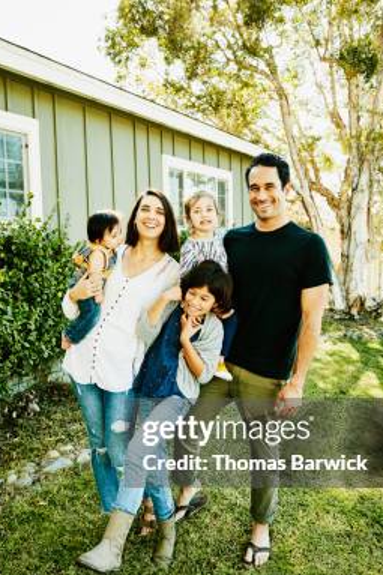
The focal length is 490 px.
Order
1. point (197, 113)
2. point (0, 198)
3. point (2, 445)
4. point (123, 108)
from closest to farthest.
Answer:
1. point (2, 445)
2. point (0, 198)
3. point (123, 108)
4. point (197, 113)

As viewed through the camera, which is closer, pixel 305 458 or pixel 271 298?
pixel 271 298

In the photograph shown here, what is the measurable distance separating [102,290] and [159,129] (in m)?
5.64

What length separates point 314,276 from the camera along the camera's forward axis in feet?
8.01

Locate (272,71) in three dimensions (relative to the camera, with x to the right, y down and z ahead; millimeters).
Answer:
(1916, -5103, 11486)

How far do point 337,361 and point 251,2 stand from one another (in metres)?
7.99

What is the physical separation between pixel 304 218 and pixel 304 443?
16448mm

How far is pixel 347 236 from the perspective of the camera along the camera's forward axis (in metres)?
11.8

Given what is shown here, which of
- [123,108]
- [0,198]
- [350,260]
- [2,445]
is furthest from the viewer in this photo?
[350,260]

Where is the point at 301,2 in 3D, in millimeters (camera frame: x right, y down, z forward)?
(2387, -6207, 10589)

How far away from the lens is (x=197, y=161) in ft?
28.6

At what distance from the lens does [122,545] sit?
2.52 m

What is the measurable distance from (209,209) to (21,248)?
6.40ft

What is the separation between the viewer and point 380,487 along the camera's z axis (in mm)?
3607

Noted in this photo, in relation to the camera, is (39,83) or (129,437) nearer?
(129,437)

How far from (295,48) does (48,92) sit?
929 cm

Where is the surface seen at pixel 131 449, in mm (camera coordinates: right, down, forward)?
(-301, 815, 2442)

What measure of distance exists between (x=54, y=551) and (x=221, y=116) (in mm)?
14084

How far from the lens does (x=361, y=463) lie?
401 centimetres

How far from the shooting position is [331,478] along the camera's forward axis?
3.78m

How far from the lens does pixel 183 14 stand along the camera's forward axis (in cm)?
1193

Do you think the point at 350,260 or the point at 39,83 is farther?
the point at 350,260

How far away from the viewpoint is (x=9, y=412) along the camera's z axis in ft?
15.7
